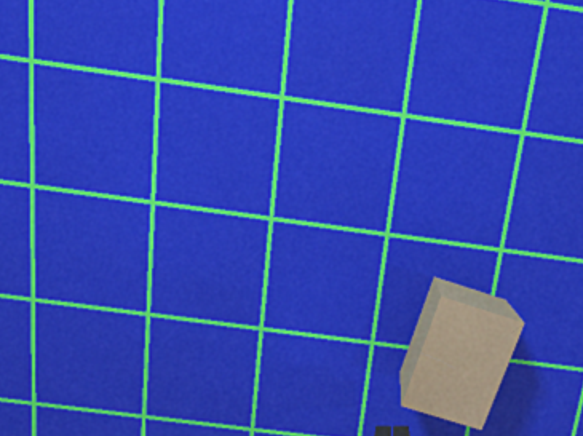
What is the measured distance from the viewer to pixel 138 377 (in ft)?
0.71

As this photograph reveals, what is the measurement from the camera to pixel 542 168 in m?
0.17

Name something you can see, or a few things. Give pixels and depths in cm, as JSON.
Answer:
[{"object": "block", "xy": [459, 353], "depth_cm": 15.5}]

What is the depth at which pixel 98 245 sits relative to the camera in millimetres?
211

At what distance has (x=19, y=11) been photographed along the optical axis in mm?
205

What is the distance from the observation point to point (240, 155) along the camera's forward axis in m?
0.19
